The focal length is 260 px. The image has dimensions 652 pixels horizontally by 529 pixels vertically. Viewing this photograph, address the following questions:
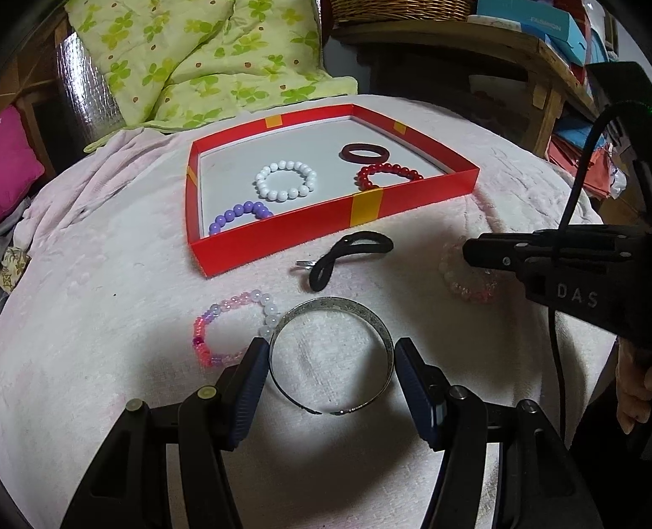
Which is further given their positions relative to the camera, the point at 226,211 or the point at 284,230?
the point at 226,211

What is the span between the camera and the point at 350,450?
0.10m

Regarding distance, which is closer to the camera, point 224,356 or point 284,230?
point 224,356

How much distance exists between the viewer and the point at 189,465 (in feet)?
0.14

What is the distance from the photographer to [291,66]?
0.66 metres

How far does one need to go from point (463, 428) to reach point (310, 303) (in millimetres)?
112

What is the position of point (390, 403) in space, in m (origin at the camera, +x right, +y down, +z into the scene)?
(0.032, 0.069, 0.112)

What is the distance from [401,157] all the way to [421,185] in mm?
105

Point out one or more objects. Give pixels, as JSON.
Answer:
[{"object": "white bead bracelet", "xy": [286, 183]}, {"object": "black hair tie", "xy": [337, 254]}, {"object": "dark maroon band", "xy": [364, 152]}, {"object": "open silver bangle", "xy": [331, 362]}, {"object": "purple bead bracelet", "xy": [237, 212]}, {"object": "glossy red bead bracelet", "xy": [388, 175]}]

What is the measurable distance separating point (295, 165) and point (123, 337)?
0.733 ft

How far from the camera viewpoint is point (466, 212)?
20.9cm

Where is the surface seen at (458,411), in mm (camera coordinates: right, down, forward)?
(41, 45, 63)

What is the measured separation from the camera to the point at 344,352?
0.13 meters

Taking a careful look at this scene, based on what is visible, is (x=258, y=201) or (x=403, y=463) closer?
(x=403, y=463)

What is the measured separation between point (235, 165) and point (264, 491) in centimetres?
31.0

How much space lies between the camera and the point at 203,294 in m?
0.17

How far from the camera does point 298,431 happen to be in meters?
0.11

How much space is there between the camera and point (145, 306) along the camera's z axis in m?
0.16
